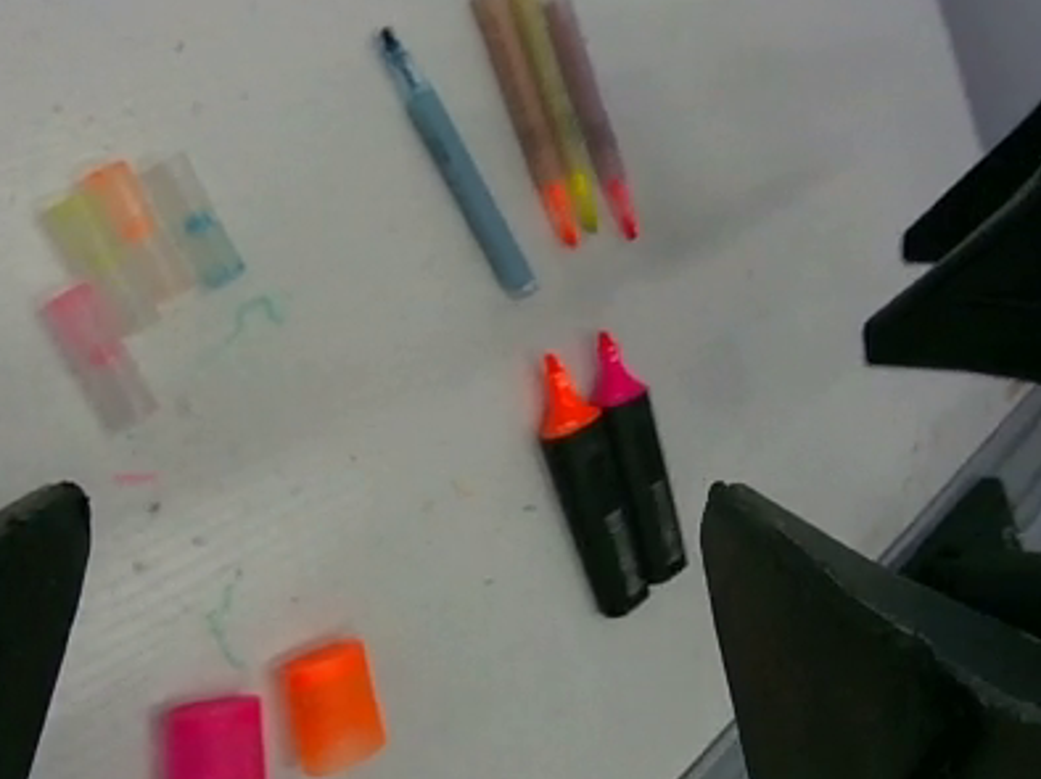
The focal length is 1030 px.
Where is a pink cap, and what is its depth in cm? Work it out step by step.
Pixel: (215, 761)
Edges: (163, 770), (268, 760)
Span in the image = sqrt((268 - 163)^2 + (770 - 760)^2) = 105 px
Physical span: about 2.7 cm
Distance from the camera = focal length * physical span / span in the image = 1030 * 2.7 / 105 = 26.5 cm
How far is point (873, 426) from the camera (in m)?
0.54
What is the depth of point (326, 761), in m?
0.29
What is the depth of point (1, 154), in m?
0.26
